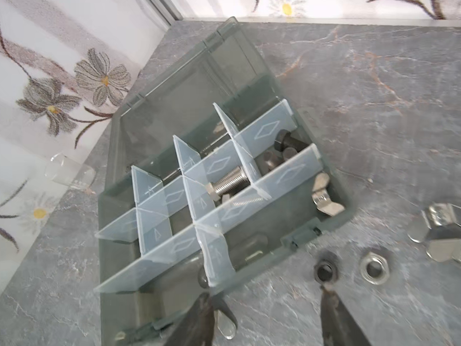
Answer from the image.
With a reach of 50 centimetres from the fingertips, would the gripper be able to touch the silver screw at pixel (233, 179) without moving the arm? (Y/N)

Y

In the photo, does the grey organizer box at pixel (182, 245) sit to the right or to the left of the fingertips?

left

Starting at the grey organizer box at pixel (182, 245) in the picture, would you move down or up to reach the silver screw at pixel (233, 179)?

up

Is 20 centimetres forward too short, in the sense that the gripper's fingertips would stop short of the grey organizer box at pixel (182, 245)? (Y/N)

N

